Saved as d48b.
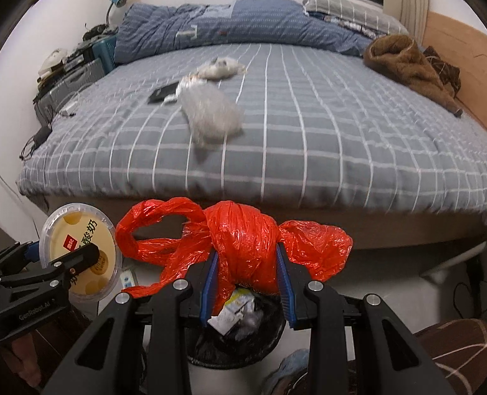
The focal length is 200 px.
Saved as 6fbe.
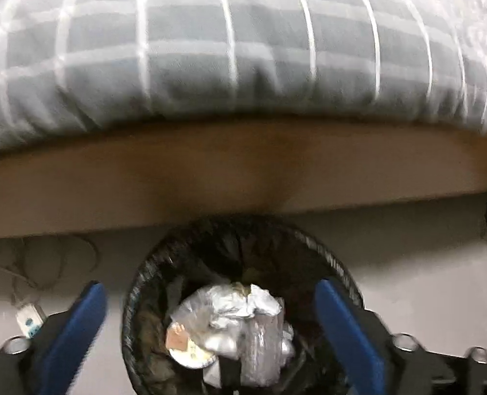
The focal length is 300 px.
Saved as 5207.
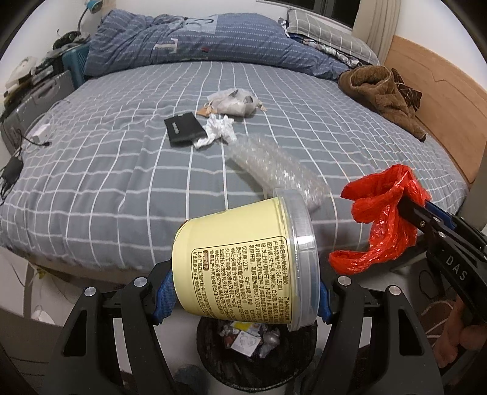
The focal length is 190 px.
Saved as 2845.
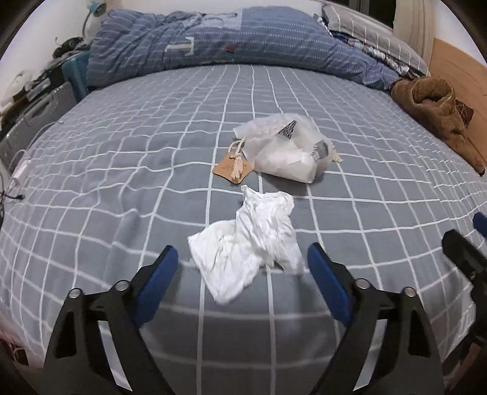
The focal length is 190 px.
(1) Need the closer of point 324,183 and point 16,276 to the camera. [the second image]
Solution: point 324,183
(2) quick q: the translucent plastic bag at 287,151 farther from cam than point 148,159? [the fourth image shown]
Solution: no
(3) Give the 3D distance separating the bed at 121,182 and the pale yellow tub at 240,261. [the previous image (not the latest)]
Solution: approx. 23 cm
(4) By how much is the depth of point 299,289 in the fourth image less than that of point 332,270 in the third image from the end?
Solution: 23 cm
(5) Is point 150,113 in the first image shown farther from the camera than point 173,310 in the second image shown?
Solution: no
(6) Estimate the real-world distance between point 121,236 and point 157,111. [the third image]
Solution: approx. 29 cm
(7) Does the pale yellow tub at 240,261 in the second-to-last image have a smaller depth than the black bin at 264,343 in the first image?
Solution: yes
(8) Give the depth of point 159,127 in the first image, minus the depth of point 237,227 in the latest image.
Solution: 14 cm
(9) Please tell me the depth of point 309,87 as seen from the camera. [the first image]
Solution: approx. 34 cm
